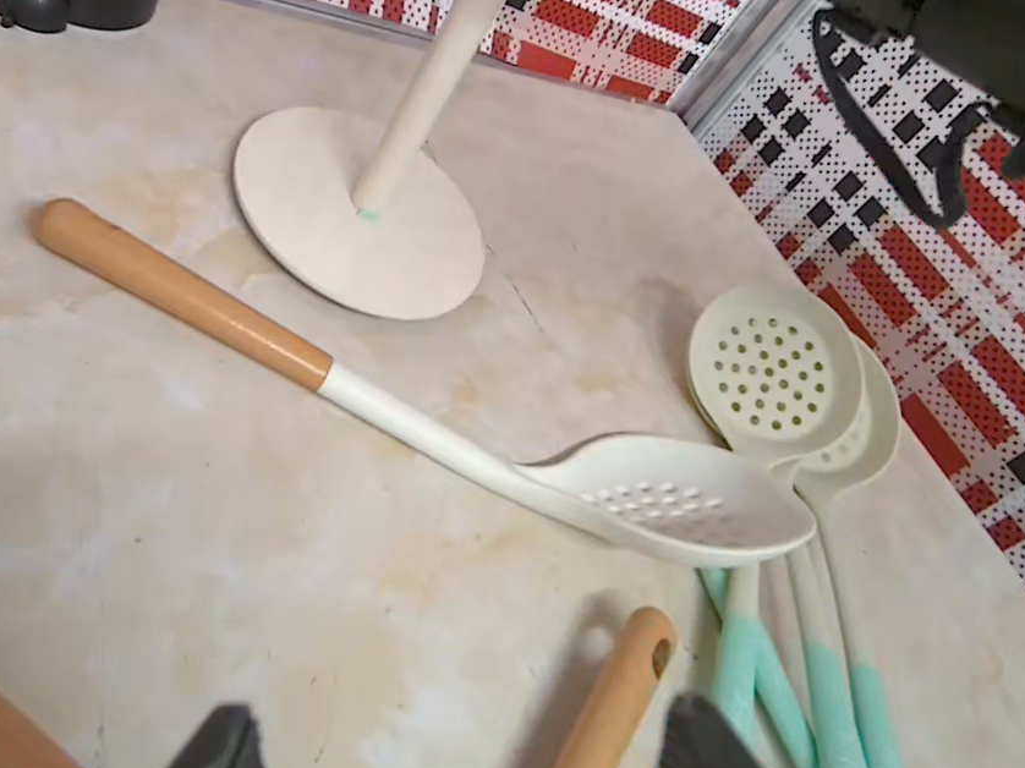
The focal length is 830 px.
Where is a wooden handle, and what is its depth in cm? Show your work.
Position in the image: (81, 235)
Endpoints: (42, 214), (328, 371)
Span in pixels = √((328 − 42)² + (371 − 214)²) = 326 px
Actual span ≈ 12.5 cm
Distance = focal length × actual span ÷ span in pixels = 830 × 12.5 ÷ 326 = 31.8 cm
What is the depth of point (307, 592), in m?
0.293
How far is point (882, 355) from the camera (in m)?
0.731
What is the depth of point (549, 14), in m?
0.716
